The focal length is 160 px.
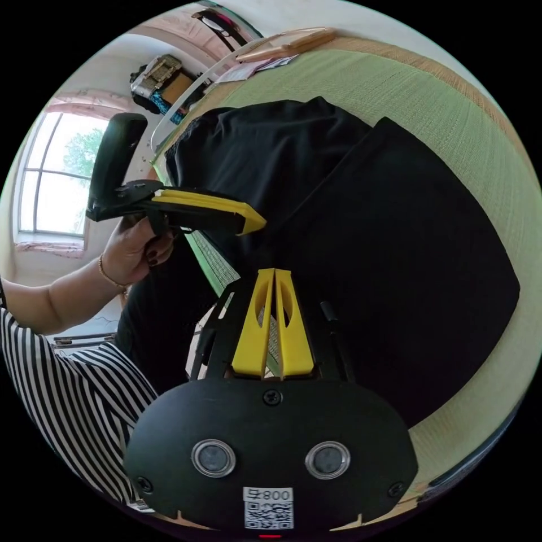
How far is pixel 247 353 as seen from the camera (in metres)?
0.065

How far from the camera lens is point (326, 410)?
40mm

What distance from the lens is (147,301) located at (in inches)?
12.13

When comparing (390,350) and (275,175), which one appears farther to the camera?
(275,175)

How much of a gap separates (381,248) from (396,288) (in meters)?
0.050

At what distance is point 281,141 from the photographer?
21.0 centimetres

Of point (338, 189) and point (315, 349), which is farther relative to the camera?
point (338, 189)

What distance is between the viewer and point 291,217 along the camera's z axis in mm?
205

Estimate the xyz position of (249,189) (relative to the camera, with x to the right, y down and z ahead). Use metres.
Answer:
(-0.041, -0.143, 0.238)

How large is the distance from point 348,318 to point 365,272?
0.058 meters

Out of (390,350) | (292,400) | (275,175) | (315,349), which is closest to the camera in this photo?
(292,400)

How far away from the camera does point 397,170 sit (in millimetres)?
140

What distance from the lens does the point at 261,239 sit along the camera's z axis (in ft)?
0.740

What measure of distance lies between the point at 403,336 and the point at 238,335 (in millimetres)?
192

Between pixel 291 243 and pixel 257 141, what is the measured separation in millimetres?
217

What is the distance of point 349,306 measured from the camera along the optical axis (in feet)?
0.582

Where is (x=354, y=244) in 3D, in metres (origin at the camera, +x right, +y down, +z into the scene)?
(0.096, -0.038, 0.174)

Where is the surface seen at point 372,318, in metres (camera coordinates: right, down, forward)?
(0.117, 0.050, 0.164)

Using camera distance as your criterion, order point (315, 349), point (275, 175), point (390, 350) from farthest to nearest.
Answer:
1. point (275, 175)
2. point (390, 350)
3. point (315, 349)

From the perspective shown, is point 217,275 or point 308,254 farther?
point 217,275

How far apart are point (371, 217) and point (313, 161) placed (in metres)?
0.116

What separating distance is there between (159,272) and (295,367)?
383mm

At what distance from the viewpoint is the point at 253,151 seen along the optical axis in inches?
9.42
